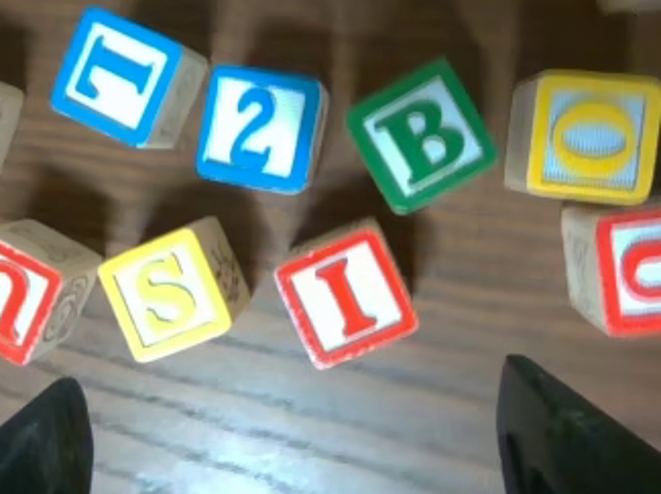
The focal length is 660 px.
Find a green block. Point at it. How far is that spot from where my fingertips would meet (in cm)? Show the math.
Where the fingertips would meet: pixel (274, 426), depth ≈ 9.5 cm
Green block: pixel (415, 125), depth ≈ 16.9 cm
Ahead = object depth - fingertip depth = 16.9 - 9.5 = 7.4 cm
Right of the fingertips ≈ 3.6 cm
Down from the fingertips ≈ -5.0 cm
Total distance = √(ahead² + right² + down²) = √(7.4² + 3.6² + (-5.0)²) = 9.6 cm
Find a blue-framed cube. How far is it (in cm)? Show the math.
Position in the image: (267, 106)
Edges: (205, 119), (321, 140)
Apparent size = √((321 - 205)² + (140 - 119)²) = 118 px
Actual size ≈ 3.1 cm
Depth = focal length × actual size / apparent size = 660 × 3.1 / 118 = 17.3 cm
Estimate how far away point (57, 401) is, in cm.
8.3
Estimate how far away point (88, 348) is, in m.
0.217
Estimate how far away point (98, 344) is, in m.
0.216
